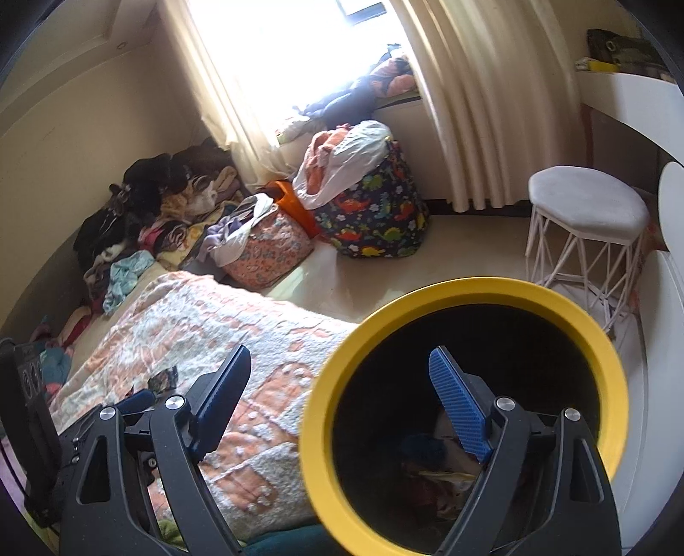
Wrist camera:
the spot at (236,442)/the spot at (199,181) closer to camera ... The spot at (236,442)
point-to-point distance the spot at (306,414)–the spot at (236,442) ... 0.10 m
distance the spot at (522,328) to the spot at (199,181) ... 1.85 m
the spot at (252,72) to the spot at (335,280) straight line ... 1.59 m
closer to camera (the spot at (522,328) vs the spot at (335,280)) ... The spot at (522,328)
